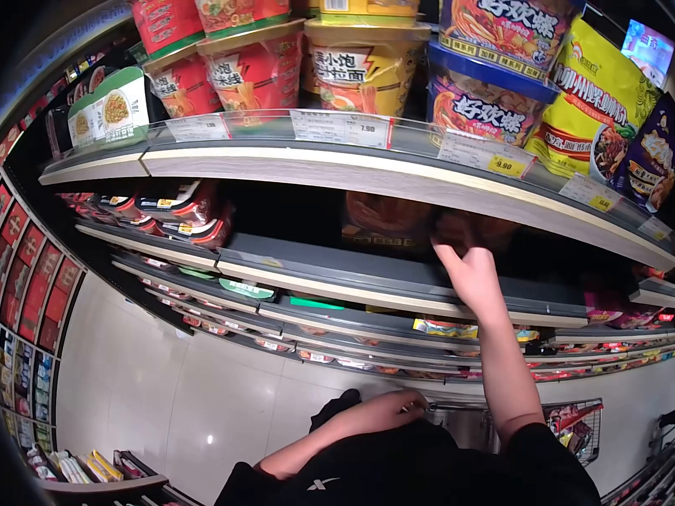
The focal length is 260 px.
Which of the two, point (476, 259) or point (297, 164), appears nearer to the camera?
point (297, 164)

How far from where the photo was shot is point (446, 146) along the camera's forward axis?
0.686 ft

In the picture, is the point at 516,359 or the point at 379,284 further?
the point at 379,284

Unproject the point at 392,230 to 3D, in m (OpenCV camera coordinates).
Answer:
(0.101, -0.041, 0.470)

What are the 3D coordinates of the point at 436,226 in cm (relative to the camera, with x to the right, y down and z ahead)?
(16.7, -4.7, 42.0)

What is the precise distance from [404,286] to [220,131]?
39.2 cm

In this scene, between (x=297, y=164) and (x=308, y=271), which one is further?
(x=308, y=271)

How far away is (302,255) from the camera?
558 millimetres

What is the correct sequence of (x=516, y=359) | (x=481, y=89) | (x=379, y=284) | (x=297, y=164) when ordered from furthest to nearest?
1. (x=379, y=284)
2. (x=516, y=359)
3. (x=297, y=164)
4. (x=481, y=89)

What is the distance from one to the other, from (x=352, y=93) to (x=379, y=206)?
0.880 ft

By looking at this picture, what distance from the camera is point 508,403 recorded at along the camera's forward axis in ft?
1.050

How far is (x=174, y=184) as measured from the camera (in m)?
0.411

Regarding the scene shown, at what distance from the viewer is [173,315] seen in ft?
4.862

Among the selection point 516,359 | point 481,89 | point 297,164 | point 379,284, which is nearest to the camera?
point 481,89

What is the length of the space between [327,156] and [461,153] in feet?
0.412

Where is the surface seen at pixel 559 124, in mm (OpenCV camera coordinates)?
(237, -144, 179)

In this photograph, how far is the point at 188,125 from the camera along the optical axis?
0.240m

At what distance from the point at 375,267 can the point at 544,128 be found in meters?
0.408

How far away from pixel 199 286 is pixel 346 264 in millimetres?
578

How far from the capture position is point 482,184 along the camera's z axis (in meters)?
0.206

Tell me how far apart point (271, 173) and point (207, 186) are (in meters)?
0.261

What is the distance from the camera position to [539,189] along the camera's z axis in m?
0.205

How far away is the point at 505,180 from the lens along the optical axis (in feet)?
0.696
